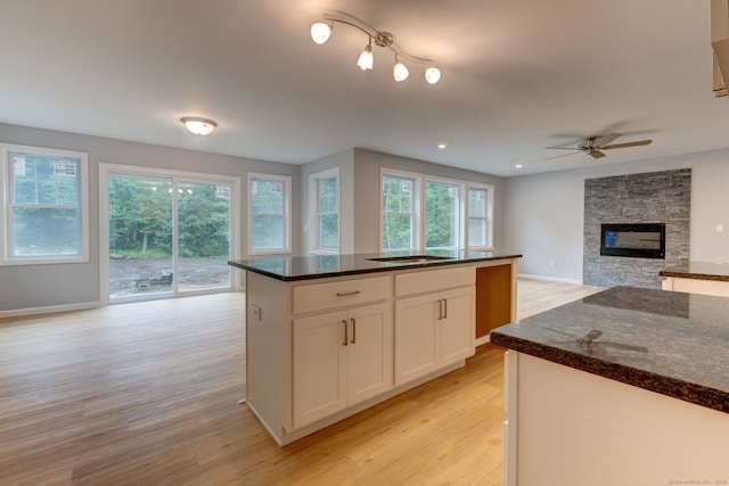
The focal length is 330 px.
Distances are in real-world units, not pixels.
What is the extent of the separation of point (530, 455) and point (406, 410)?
1.44 meters

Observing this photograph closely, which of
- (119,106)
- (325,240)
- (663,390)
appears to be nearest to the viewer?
(663,390)

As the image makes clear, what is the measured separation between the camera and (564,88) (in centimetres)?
304

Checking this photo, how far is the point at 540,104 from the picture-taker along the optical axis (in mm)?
3428

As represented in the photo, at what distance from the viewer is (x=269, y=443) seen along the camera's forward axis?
5.85ft

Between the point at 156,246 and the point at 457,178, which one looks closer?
the point at 156,246

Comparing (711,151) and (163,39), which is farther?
(711,151)

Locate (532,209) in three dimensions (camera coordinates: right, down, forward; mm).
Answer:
(3914, -770, 7633)

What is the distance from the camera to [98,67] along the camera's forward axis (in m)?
2.69

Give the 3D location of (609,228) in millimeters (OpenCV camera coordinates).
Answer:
(4797, -289, 6402)

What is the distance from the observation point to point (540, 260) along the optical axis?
7516 mm

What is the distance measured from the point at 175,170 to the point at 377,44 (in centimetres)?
430

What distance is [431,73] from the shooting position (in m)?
2.37

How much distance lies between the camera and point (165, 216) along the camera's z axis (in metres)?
5.28

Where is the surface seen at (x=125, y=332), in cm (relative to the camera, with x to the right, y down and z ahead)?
(-262, 99, 359)

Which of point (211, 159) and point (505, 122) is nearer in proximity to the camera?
point (505, 122)

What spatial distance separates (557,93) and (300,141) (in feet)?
10.9

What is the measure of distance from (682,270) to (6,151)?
6952 millimetres

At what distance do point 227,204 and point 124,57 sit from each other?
3437 mm

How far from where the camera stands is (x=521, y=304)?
489 cm

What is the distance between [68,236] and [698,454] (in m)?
6.21

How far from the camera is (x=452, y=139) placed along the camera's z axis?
4.78 meters

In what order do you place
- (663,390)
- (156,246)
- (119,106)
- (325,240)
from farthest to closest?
(325,240)
(156,246)
(119,106)
(663,390)
